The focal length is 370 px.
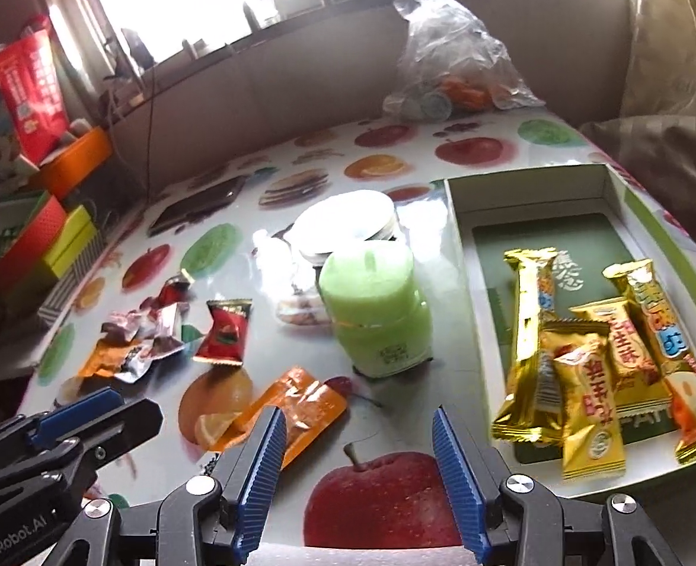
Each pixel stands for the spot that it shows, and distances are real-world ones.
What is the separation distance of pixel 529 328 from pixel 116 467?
30.1cm

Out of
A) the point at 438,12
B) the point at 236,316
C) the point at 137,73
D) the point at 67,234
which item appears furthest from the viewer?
the point at 137,73

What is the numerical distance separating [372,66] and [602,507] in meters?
0.66

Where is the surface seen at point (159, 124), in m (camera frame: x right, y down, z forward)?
(-0.386, -0.335, 0.635)

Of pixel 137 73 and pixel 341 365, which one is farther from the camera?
pixel 137 73

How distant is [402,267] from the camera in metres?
0.18

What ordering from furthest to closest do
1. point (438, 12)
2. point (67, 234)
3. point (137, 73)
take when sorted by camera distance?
point (137, 73)
point (67, 234)
point (438, 12)

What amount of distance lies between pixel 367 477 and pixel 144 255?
0.45m

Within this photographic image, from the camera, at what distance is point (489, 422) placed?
0.525 feet

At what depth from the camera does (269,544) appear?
5.85 inches

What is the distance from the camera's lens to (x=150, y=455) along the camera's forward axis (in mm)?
214

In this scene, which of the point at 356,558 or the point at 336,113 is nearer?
the point at 356,558

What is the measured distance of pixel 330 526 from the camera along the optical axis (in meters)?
0.15

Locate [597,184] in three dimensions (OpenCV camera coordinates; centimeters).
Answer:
(21.2, -9.1, 25.3)

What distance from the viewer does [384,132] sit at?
1.688 ft

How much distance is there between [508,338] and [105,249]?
70.2 centimetres

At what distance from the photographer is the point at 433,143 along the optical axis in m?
0.44

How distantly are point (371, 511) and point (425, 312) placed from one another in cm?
10.7

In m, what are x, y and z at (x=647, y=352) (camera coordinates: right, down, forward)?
(0.153, 0.031, 0.138)

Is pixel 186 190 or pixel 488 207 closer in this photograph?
pixel 488 207

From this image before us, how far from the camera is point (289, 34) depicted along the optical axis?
540 millimetres

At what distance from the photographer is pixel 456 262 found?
262 mm

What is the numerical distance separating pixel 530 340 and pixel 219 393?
203 millimetres
